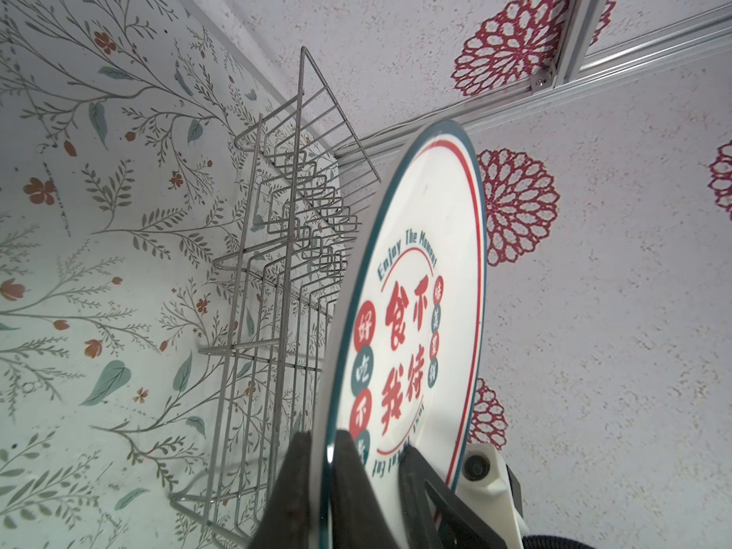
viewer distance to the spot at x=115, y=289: 204 mm
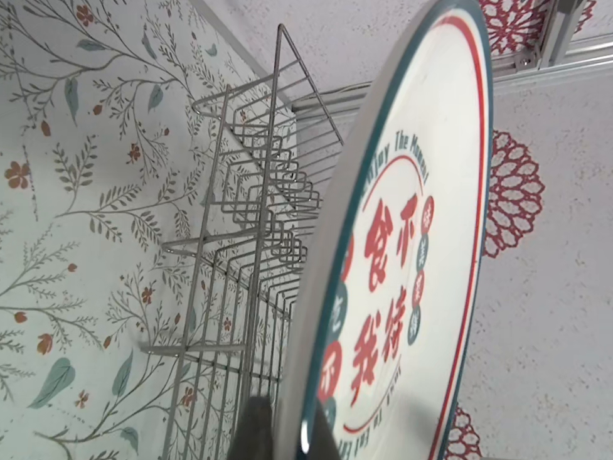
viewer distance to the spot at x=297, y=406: 76 mm
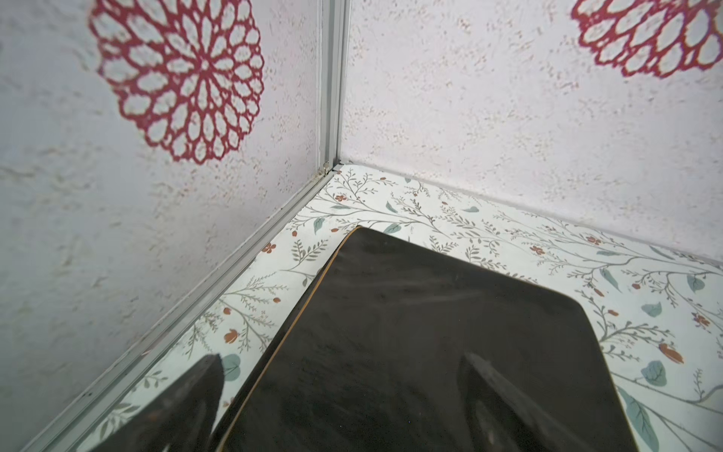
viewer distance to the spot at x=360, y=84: 429 mm
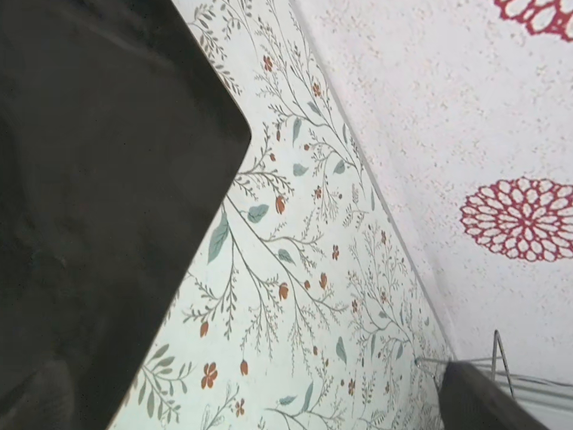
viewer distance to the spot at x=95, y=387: 186 mm
